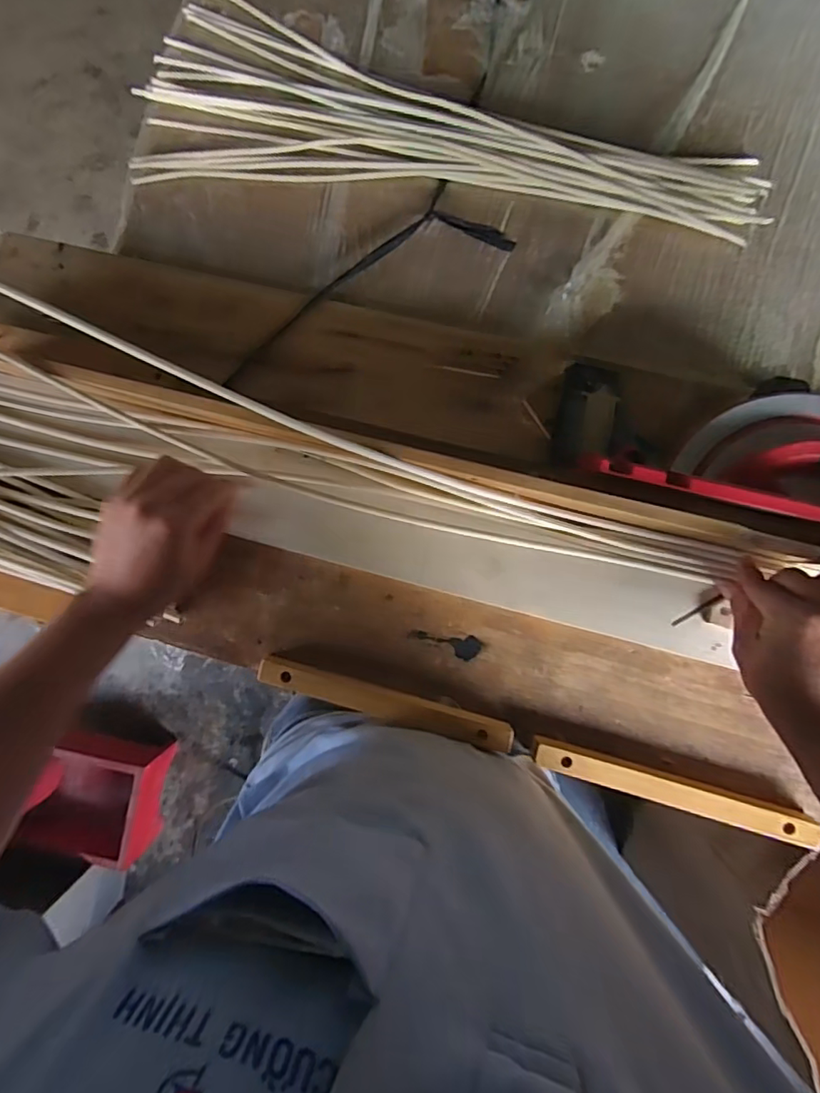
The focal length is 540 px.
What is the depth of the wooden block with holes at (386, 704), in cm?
47.1
